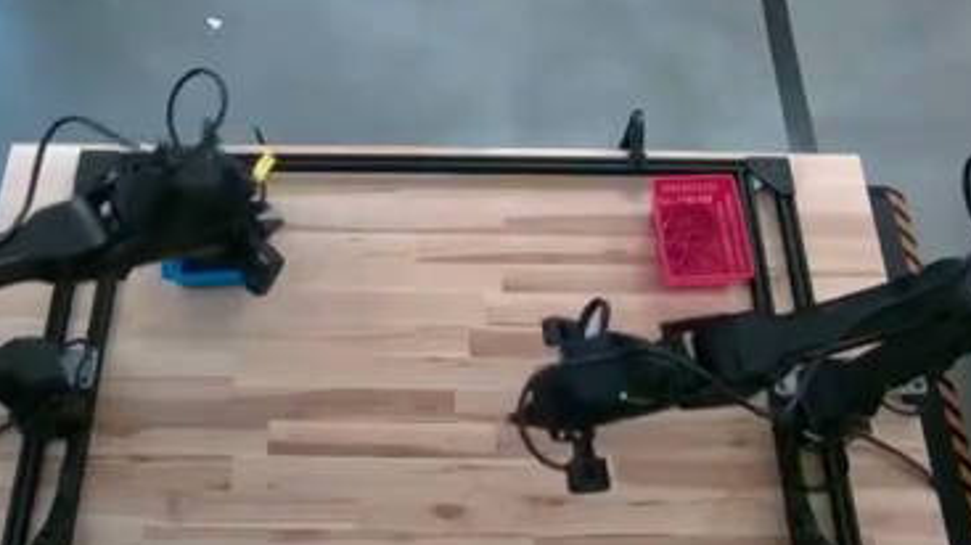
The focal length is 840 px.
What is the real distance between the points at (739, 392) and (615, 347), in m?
0.117
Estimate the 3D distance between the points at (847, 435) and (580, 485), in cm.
32.7
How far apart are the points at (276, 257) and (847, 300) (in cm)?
54.6
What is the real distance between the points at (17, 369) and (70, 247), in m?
0.208
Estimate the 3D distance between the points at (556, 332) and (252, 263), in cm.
32.8
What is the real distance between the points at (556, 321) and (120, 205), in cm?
44.6
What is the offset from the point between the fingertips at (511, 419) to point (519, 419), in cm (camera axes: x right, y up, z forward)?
0.6, 0.3, -1.8
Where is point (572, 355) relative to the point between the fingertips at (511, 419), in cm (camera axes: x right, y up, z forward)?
5.8, 7.3, -4.8
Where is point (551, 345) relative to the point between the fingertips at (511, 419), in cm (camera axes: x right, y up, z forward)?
3.4, 8.5, -6.0
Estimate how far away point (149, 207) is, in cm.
80.2
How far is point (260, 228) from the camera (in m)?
0.924
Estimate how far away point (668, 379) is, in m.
0.753
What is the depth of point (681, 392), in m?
0.742
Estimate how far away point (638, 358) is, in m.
0.719
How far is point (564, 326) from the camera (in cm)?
87.1
